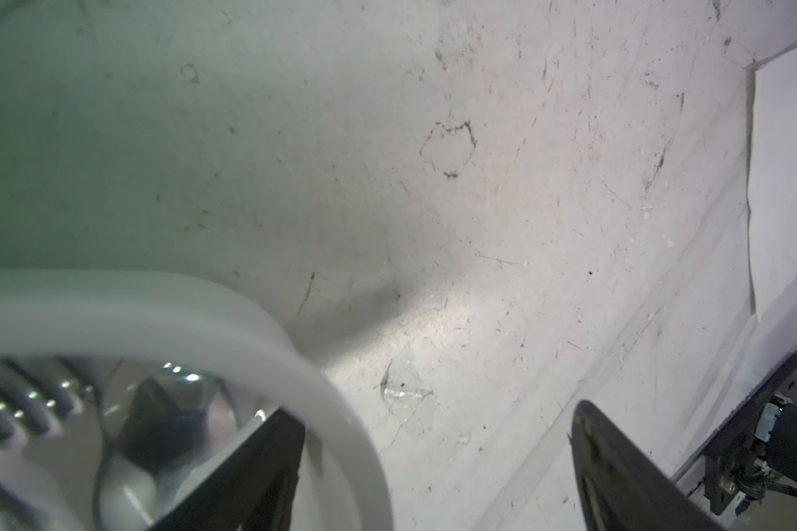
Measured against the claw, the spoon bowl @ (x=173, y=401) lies left.
